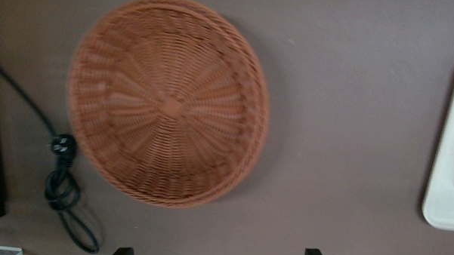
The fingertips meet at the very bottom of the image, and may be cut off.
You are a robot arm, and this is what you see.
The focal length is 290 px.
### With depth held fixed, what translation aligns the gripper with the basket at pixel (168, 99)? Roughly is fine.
102 millimeters to the left and 95 millimeters up should do it.

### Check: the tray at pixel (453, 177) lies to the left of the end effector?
No

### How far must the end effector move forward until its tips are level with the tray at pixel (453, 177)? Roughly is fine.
Around 277 millimeters forward.

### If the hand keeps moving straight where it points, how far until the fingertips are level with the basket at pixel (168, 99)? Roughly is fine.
About 303 millimeters.

